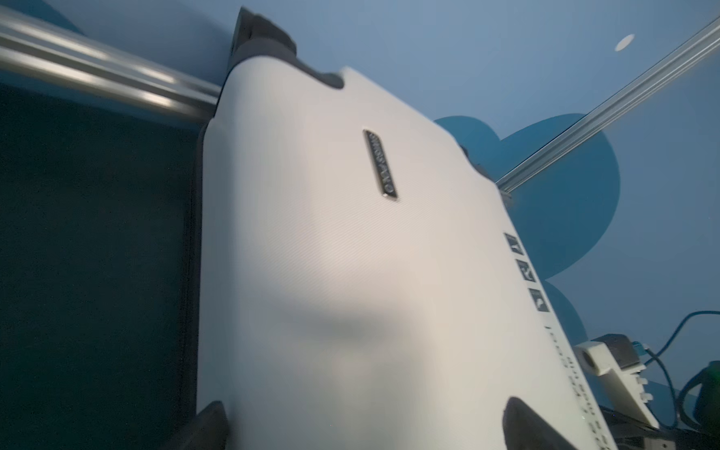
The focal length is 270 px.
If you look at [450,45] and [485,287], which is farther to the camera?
[450,45]

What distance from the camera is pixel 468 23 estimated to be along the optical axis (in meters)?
0.343

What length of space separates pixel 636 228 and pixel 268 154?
2.376 feet

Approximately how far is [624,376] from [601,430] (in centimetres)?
14.2

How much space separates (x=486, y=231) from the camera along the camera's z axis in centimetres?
23.1

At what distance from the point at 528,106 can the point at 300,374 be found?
0.577m

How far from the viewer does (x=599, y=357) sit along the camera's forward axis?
0.943 feet

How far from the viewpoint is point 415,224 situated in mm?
171

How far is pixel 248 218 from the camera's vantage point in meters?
0.121

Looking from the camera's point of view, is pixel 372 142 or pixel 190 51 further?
pixel 190 51

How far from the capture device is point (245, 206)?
0.124 meters

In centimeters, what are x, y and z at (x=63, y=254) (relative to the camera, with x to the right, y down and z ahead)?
(-24.5, 2.3, 22.9)

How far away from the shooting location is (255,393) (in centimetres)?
8.9

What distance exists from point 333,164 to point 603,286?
0.698 m

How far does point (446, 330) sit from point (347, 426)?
73mm

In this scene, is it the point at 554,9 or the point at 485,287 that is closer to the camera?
the point at 485,287

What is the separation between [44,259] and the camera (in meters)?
0.222

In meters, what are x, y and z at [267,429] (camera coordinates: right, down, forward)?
(-0.030, 0.062, 0.084)

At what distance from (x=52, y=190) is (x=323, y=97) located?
0.847 ft

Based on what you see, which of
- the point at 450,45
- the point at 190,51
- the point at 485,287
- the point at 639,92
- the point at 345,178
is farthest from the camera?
the point at 639,92

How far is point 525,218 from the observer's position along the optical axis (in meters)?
0.680

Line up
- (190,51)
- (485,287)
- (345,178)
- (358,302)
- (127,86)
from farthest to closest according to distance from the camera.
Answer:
(190,51)
(127,86)
(485,287)
(345,178)
(358,302)

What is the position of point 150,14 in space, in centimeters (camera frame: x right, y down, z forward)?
(-19.1, -17.9, 26.6)
